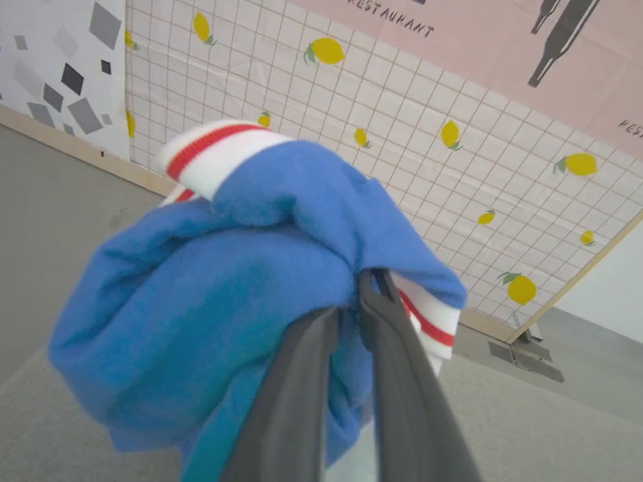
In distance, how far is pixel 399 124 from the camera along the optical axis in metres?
0.70

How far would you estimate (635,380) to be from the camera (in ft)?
3.38

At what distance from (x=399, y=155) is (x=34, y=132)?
111.2 centimetres

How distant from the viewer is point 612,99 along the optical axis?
1.889ft

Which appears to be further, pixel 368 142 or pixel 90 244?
pixel 90 244

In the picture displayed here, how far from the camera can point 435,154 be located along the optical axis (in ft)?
2.37

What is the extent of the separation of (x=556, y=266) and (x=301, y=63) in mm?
793

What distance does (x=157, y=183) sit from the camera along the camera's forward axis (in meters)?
0.97

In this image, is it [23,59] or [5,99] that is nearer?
[23,59]

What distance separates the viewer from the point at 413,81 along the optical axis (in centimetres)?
64.8

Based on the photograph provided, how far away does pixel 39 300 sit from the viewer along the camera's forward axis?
0.69 metres

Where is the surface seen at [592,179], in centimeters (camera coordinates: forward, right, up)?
(66.3, 59.2, 13.4)

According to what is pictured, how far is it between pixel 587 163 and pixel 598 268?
0.51 metres

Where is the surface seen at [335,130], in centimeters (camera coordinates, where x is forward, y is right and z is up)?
(74.9, 3.4, 26.1)

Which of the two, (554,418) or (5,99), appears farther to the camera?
(5,99)

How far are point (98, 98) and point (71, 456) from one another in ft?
3.01

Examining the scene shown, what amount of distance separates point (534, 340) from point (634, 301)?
0.41 m

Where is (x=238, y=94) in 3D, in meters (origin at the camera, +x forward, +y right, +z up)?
(0.759, -0.194, 0.346)

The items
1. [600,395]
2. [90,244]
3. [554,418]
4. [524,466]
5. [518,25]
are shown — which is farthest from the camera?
[600,395]

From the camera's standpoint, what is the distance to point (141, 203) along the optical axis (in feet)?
3.18

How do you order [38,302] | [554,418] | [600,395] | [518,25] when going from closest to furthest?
[554,418] < [518,25] < [38,302] < [600,395]

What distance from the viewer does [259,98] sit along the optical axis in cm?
75.2

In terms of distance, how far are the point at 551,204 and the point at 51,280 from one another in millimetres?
1142
